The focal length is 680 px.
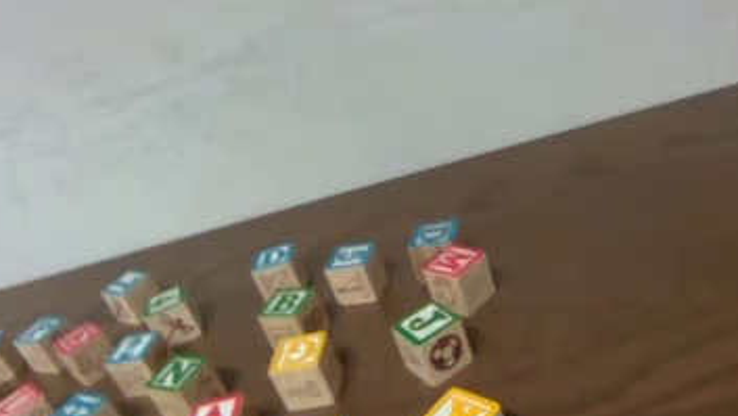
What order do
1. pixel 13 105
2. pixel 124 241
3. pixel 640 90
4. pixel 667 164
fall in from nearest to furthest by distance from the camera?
1. pixel 667 164
2. pixel 640 90
3. pixel 13 105
4. pixel 124 241

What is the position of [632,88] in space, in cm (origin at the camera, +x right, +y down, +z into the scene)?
(23.1, -10.4, 58.6)

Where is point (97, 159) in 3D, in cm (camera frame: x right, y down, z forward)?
(-24.4, -4.2, 64.3)

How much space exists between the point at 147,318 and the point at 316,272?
124 mm

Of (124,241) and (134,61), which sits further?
(124,241)

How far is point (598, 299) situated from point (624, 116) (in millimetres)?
267

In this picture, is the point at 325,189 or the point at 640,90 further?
the point at 325,189

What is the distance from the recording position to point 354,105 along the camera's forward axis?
606 mm

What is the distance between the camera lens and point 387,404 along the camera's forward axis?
1.193ft

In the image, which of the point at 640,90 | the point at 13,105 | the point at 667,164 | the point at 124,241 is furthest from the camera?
the point at 124,241

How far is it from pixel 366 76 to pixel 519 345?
1.003 feet

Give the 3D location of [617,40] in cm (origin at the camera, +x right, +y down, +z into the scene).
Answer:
(21.1, -14.1, 56.9)

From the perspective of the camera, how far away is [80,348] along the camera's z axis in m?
0.475

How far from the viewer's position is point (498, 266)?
447mm

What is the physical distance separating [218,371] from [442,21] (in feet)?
1.082

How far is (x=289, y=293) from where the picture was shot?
440 millimetres

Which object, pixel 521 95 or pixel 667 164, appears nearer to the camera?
pixel 667 164

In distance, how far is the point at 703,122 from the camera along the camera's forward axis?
536 mm

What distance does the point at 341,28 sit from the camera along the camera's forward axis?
0.579 meters

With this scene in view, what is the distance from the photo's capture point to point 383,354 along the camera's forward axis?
1.324 ft

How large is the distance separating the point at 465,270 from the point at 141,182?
0.370 metres

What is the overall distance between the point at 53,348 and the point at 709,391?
0.421m

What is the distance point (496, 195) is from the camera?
0.539m
